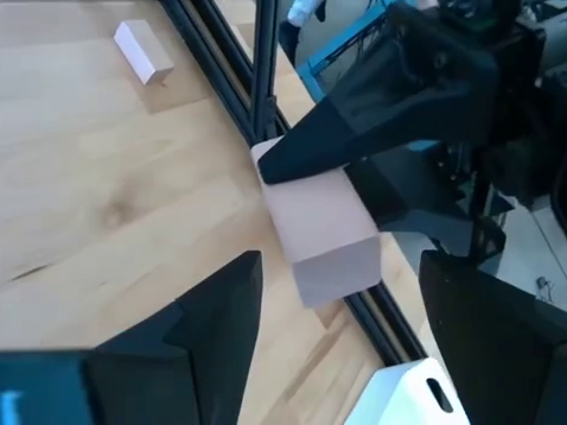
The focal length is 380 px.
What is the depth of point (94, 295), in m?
0.319
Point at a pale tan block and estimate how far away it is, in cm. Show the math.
Position in the image: (325, 228)
Endpoints: (308, 178), (349, 293)
Apparent size = √((349 - 308)² + (293 - 178)²) = 122 px
Physical size ≈ 4.3 cm
Depth = focal length × physical size / apparent size = 380 × 4.3 / 122 = 13.4 cm
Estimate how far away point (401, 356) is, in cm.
55.6
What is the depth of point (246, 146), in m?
0.505
